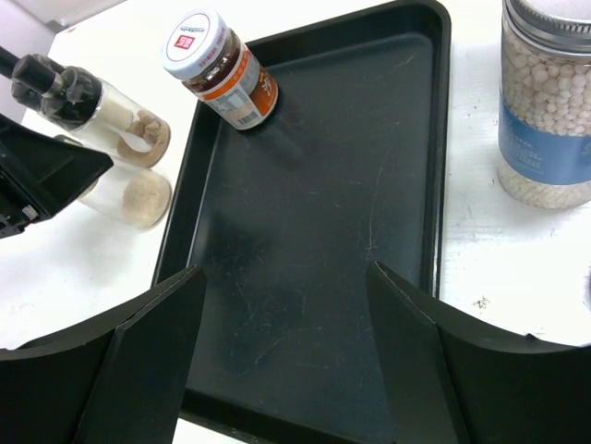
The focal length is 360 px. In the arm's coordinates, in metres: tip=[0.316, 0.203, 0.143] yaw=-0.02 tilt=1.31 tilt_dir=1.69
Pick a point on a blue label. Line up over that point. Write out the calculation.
Blue label: pixel (547, 157)
Spot straight below the gripper: (375, 314)
Gap right in the image: about 0.108 m
Gap up in the image: about 0.051 m
Image right, in the arm's axes = (cos(yaw), sin(yaw)) = (cos(-0.02), sin(-0.02)) = (1.000, -0.020)
Image up, in the arm's axes = (-sin(yaw), cos(yaw)) = (0.020, 1.000)
Move = gap right * image right + gap up * image up = 0.108 * (1.000, -0.020) + 0.051 * (0.020, 1.000) = (0.109, 0.049) m
Goal = tip + move = (0.316, 0.203) + (0.109, 0.049) = (0.425, 0.252) m
Length of the move = sqrt(0.109^2 + 0.049^2) = 0.120 m
Lined up already (within 0.02 m)? 0.120 >= 0.02, so no
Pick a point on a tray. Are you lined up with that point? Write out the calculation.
Tray: pixel (286, 205)
Spot straight below the gripper: (375, 314)
Gap right in the image: about -0.067 m
Gap up in the image: about 0.097 m
Image right, in the arm's axes = (cos(yaw), sin(yaw)) = (cos(-0.02), sin(-0.02)) = (1.000, -0.020)
Image up, in the arm's axes = (-sin(yaw), cos(yaw)) = (0.020, 1.000)
Move = gap right * image right + gap up * image up = -0.067 * (1.000, -0.020) + 0.097 * (0.020, 1.000) = (-0.065, 0.098) m
Goal = tip + move = (0.316, 0.203) + (-0.065, 0.098) = (0.251, 0.301) m
Length of the move = sqrt((-0.065)^2 + 0.098^2) = 0.118 m
Lined up (within 0.02 m)? 0.118 >= 0.02, so no
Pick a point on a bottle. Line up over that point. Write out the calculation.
Bottle: pixel (206, 55)
Spot straight below the gripper: (375, 314)
Gap right in the image: about -0.081 m
Gap up in the image: about 0.185 m
Image right, in the arm's axes = (cos(yaw), sin(yaw)) = (cos(-0.02), sin(-0.02)) = (1.000, -0.020)
Image up, in the arm's axes = (-sin(yaw), cos(yaw)) = (0.020, 1.000)
Move = gap right * image right + gap up * image up = -0.081 * (1.000, -0.020) + 0.185 * (0.020, 1.000) = (-0.077, 0.187) m
Goal = tip + move = (0.316, 0.203) + (-0.077, 0.187) = (0.239, 0.390) m
Length of the move = sqrt((-0.077)^2 + 0.187^2) = 0.202 m
Lined up already (within 0.02 m)? 0.202 >= 0.02, so no
